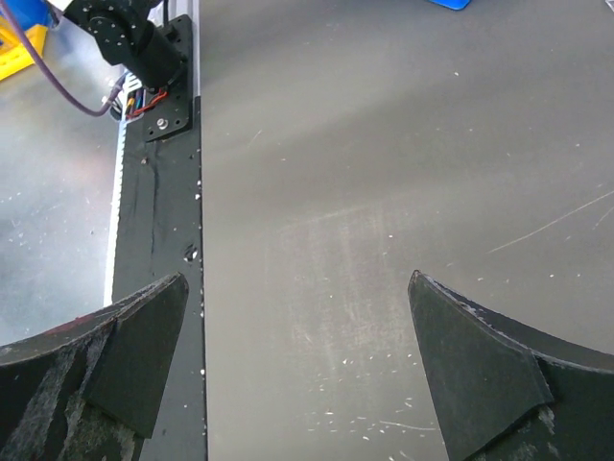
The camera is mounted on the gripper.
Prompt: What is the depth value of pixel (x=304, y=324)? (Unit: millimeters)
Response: 327 mm

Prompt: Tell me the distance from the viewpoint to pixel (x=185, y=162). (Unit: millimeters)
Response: 442 mm

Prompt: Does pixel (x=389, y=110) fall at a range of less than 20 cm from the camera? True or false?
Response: false

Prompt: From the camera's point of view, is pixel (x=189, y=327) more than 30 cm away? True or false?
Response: true

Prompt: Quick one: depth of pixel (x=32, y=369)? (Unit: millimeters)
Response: 65 mm

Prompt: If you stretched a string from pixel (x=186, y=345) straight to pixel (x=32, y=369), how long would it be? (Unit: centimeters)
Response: 31.5 cm

